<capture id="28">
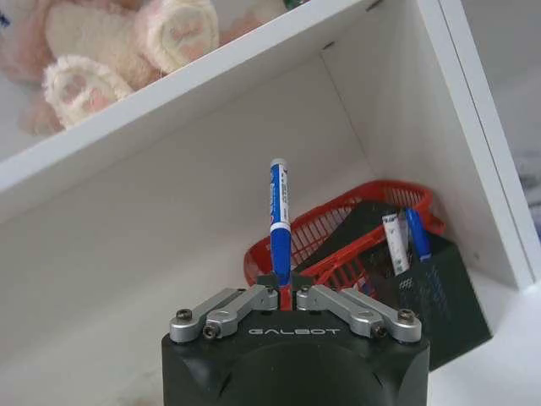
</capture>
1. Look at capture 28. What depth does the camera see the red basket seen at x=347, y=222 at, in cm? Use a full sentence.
The red basket seen at x=347, y=222 sits 51.0 centimetres from the camera.
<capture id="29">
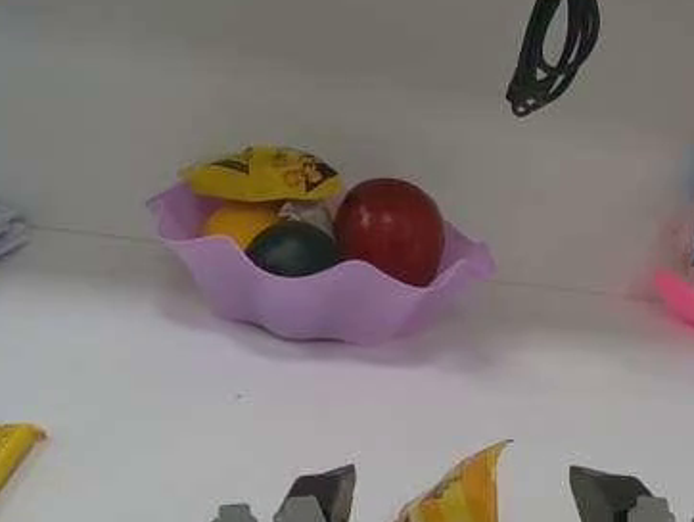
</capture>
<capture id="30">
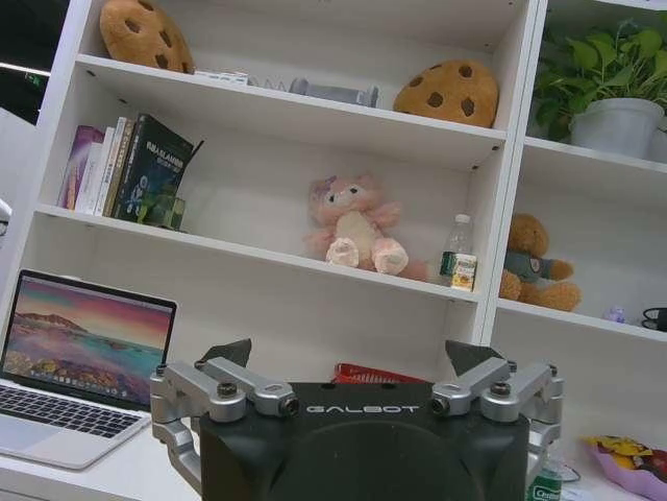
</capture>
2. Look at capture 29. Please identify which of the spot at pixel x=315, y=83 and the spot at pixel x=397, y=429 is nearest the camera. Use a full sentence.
Comparing the spot at pixel x=315, y=83 with the spot at pixel x=397, y=429, the nearer to the camera is the spot at pixel x=397, y=429.
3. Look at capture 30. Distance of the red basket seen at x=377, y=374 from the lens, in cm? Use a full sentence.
The distance from the camera to the red basket seen at x=377, y=374 comes out to 103.2 centimetres.
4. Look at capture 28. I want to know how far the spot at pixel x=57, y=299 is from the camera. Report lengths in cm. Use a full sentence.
Looking through the camera, the spot at pixel x=57, y=299 is about 51.0 centimetres away.
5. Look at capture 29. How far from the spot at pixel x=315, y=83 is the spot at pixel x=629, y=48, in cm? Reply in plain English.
Straight-line distance, the spot at pixel x=629, y=48 to the spot at pixel x=315, y=83: 25.0 centimetres.
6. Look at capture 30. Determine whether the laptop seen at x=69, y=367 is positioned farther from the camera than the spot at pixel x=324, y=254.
no
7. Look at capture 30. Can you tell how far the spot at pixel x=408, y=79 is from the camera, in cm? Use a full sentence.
From where the picture was taken, the spot at pixel x=408, y=79 is about 110.6 centimetres away.
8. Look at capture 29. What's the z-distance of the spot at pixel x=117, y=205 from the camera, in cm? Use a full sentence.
Seen from the camera, the spot at pixel x=117, y=205 lies at a depth of 58.1 centimetres.
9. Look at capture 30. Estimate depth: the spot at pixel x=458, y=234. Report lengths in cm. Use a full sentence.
In camera coordinates, the spot at pixel x=458, y=234 has a depth of 94.3 centimetres.
